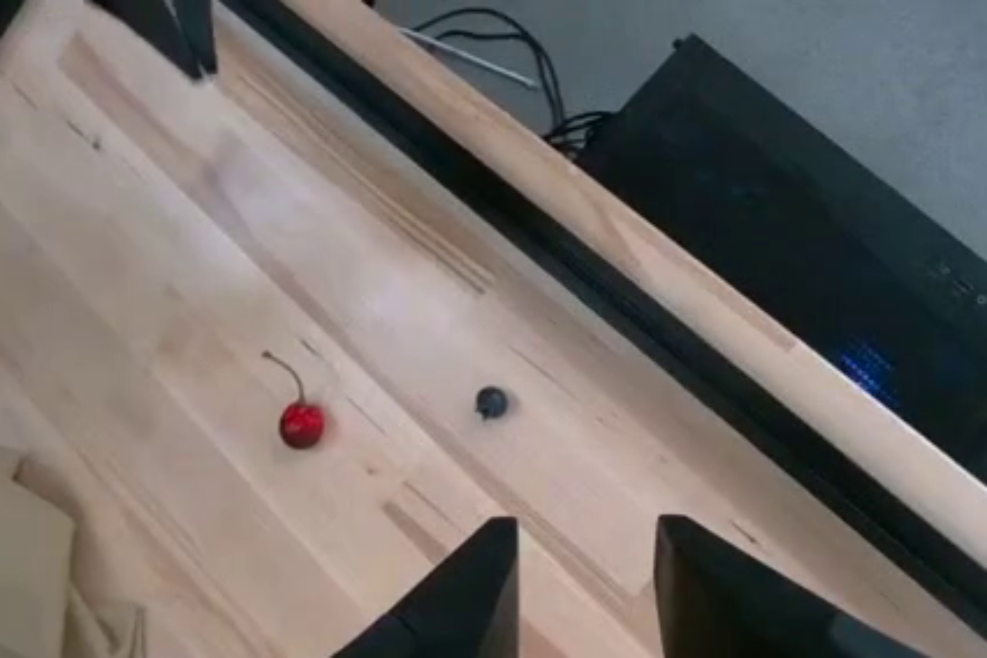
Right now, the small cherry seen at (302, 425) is 0.29 m from the gripper tips.
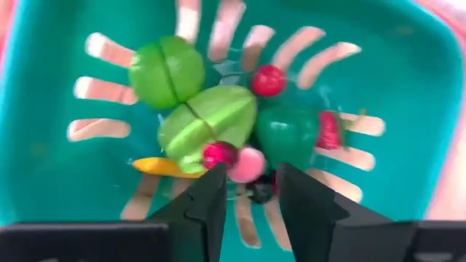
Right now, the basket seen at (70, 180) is 0.11 m from the gripper tips.
